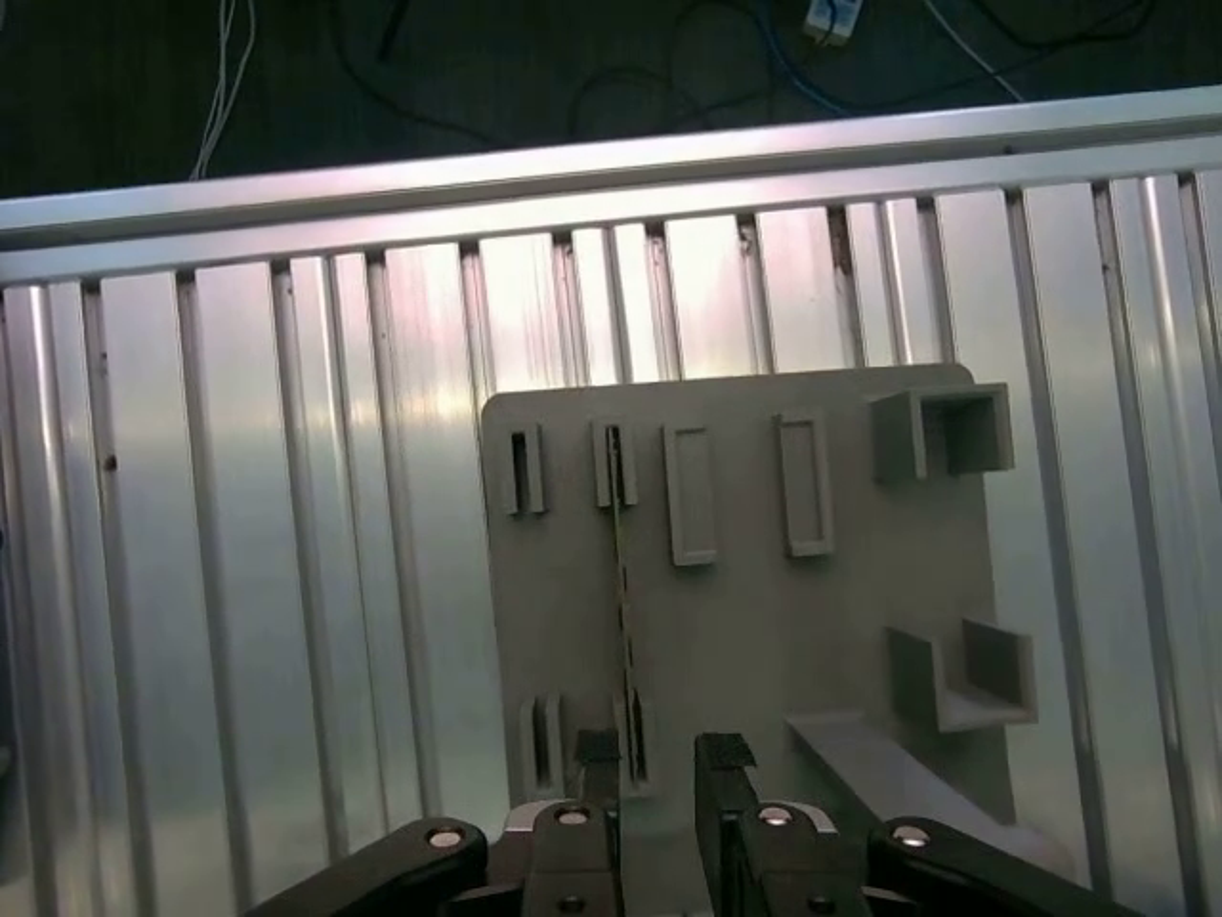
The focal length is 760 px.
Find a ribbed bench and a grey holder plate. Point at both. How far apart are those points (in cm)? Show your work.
Ribbed bench: at (251, 572), depth ~ 31.1 cm
Grey holder plate: at (804, 629), depth ~ 31.0 cm
Gap across the image ~ 22.9 cm
Depth gap = 31.1 - 31.0 = 0.1 cm
Straight-line distance = sqrt(gap across the image**2 + depth gap**2) = sqrt(22.9**2 + 0.1**2) = 22.9 cm
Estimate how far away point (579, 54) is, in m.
1.178
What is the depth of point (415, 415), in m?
0.317
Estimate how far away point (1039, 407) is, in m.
0.325
